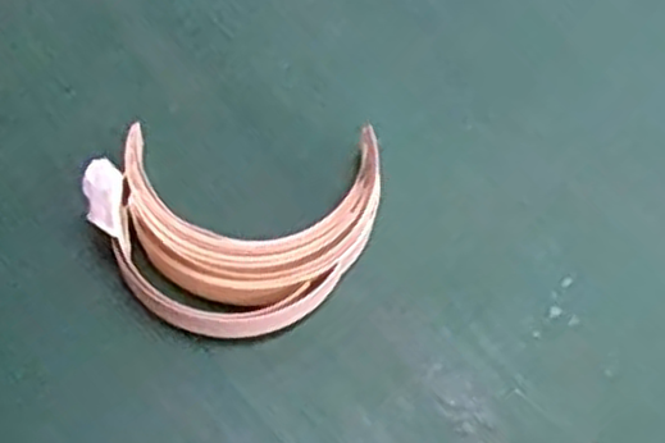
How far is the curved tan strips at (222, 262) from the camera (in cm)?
52.7
